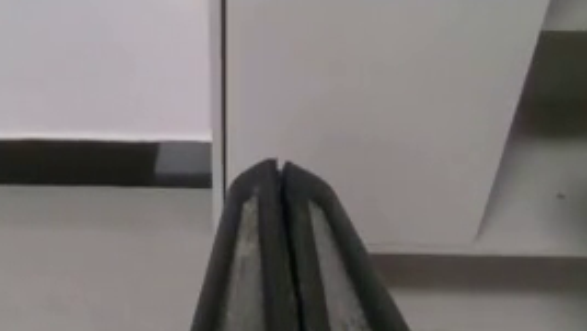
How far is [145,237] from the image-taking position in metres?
0.826

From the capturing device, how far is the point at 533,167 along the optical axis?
2.500 ft

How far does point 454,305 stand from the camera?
2.538 ft

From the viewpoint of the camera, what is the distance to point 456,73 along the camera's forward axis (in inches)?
21.89

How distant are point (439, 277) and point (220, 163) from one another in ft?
1.022

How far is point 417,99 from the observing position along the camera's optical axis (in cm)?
56.6

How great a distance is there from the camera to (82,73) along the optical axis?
31.81 inches

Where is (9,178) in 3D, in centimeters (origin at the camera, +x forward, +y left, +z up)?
(86.8, 35.8, -1.6)

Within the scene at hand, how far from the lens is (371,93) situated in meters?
0.560

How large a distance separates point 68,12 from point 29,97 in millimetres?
121

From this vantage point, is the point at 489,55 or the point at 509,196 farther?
the point at 509,196

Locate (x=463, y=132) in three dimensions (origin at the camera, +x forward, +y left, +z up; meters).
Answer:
(0.590, -0.133, 0.025)

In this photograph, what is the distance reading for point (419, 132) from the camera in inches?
23.09

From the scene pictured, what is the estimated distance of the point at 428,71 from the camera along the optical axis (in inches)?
21.75

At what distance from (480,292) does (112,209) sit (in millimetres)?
437

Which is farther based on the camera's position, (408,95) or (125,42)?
(125,42)

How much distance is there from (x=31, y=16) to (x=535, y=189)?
1.830ft

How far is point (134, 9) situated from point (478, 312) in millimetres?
491

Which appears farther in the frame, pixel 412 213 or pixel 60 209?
pixel 60 209

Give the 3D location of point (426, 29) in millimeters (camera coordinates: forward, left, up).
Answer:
(533, -93, 96)

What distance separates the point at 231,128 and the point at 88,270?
31.7 centimetres
